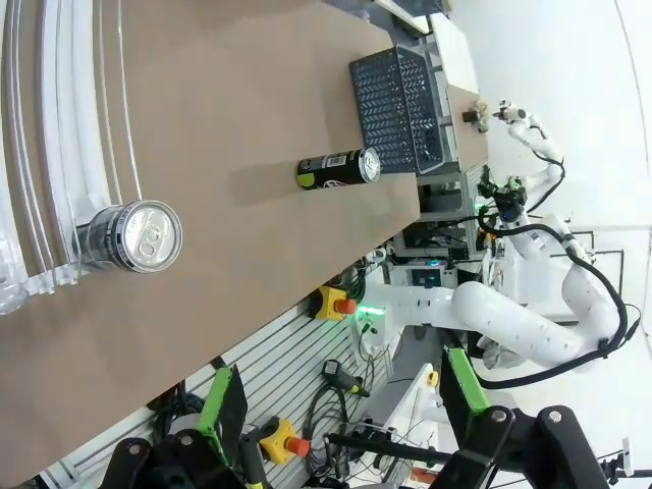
Input: Give your best guess for how wide the can at (354, 167) is. Round it.
Output: 2 inches
Input: Figure out the length of the can at (354, 167). Round it.
Output: 6 inches
Input: What distance is the can at (354, 167) from the camera at? Round it.
Output: 23 inches
